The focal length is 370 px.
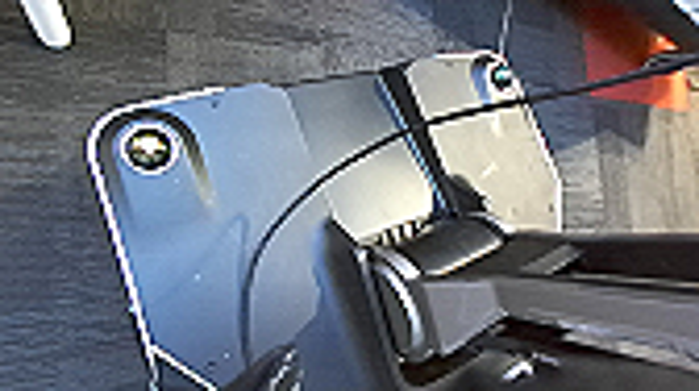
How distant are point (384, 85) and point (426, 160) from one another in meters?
0.144

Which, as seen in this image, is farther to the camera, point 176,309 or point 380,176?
point 380,176

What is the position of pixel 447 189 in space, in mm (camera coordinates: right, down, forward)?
(154, -25, 561)

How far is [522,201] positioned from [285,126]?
403 mm

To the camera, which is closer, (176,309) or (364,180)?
(176,309)

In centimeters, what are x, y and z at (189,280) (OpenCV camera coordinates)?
(-16.5, 8.0, 39.5)

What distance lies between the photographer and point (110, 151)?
38.5 cm

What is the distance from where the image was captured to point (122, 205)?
0.384 m

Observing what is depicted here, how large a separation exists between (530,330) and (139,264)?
1.254 ft

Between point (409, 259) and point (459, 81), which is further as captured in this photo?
point (459, 81)

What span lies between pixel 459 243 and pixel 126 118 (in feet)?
1.285

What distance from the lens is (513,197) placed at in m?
0.605

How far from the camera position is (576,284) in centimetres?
25.7

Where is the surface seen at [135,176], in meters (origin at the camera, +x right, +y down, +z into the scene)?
(-0.221, -0.031, 0.393)

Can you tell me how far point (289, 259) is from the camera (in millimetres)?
439

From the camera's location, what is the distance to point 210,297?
1.308ft

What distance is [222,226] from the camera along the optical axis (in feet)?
1.375

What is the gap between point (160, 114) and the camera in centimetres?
41.4

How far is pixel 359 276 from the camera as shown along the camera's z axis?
1.404 feet

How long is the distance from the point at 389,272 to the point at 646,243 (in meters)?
0.228

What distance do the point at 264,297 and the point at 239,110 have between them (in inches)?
8.93
